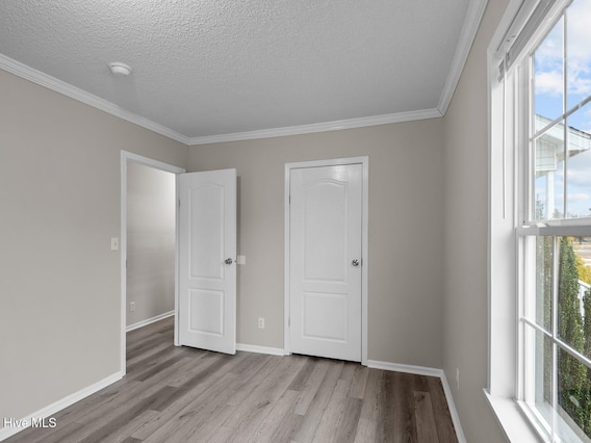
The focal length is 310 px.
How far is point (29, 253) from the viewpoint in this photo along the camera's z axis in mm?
2147

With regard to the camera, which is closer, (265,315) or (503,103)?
(503,103)

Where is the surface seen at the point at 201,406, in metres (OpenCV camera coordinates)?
(-0.73, 1.44, 2.39)

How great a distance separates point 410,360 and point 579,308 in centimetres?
237

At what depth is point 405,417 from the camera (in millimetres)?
2245

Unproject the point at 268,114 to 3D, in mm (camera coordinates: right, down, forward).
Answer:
(-262, -1050, 3024)

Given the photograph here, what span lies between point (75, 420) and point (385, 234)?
292 centimetres

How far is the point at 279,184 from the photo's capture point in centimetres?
345

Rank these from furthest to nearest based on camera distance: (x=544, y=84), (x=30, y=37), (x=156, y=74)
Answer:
1. (x=156, y=74)
2. (x=30, y=37)
3. (x=544, y=84)

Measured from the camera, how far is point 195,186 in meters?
3.59

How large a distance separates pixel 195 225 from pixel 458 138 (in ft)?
9.16

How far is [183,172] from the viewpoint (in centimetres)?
377

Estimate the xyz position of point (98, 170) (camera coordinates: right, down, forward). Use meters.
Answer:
(-1.72, -0.45, 2.67)

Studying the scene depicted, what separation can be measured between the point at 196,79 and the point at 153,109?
32.2 inches

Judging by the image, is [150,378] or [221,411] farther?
[150,378]

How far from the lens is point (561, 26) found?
949 millimetres

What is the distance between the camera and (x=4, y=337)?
2.01 meters

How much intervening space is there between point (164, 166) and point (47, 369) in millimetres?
2122

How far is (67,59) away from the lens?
2039mm

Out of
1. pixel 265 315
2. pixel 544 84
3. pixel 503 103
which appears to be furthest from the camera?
pixel 265 315

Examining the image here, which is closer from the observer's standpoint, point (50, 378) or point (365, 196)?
point (50, 378)

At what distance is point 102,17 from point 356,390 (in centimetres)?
314

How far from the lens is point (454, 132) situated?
2311 mm
